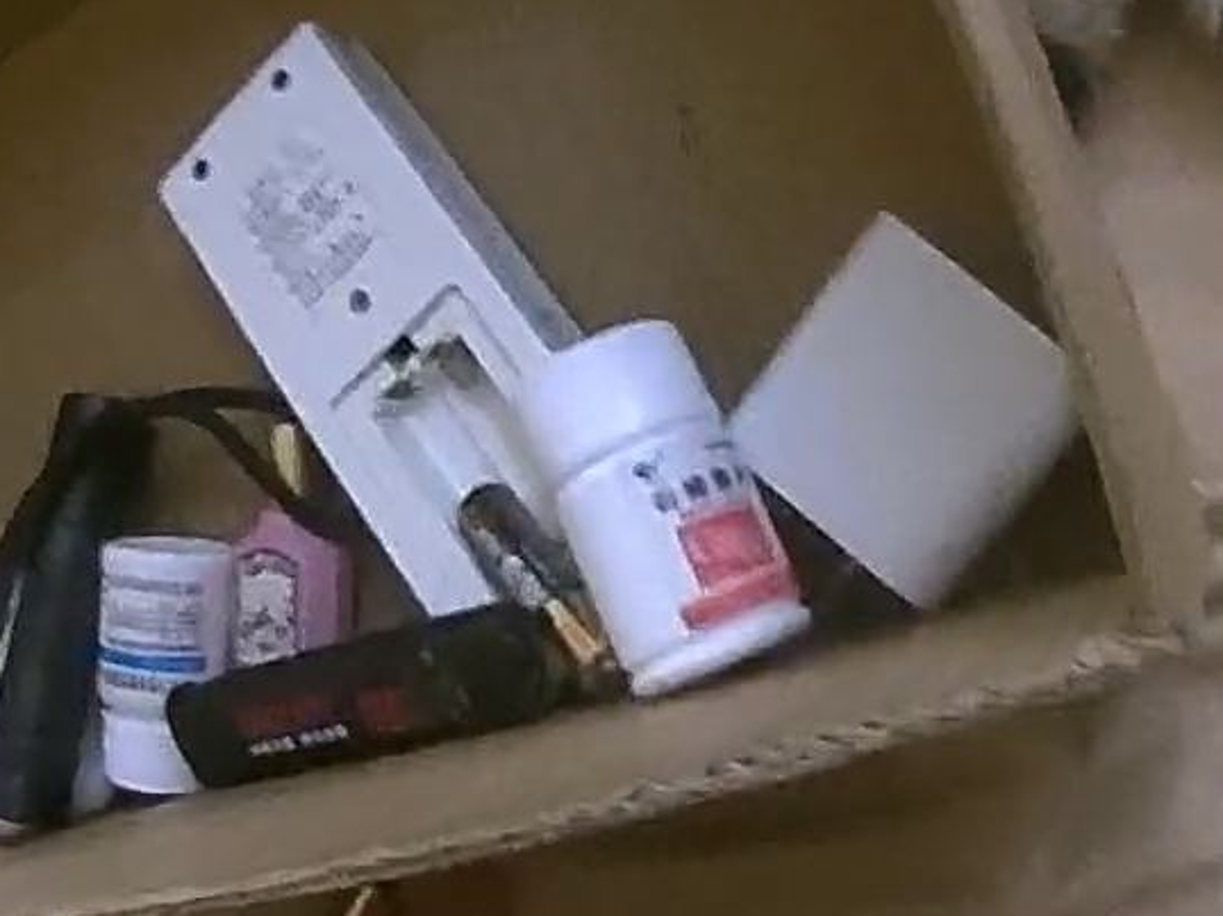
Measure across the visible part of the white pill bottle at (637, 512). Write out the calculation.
Real size ≈ 2.6 cm
Endpoints: (568, 544), (744, 464)
Size in the image = √((744 − 568)² + (544 − 464)²) = 193 px
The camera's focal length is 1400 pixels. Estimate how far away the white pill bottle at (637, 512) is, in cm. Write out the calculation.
Depth = focal length × real size / size in the image = 1400 × 2.6 / 193 = 18.9 cm
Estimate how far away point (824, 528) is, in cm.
19.8
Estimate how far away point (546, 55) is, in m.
0.23
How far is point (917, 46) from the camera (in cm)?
20.5
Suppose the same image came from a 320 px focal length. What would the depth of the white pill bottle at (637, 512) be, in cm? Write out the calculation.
Depth = focal length × real size / size in the image = 320 × 2.6 / 193 = 4.3 cm
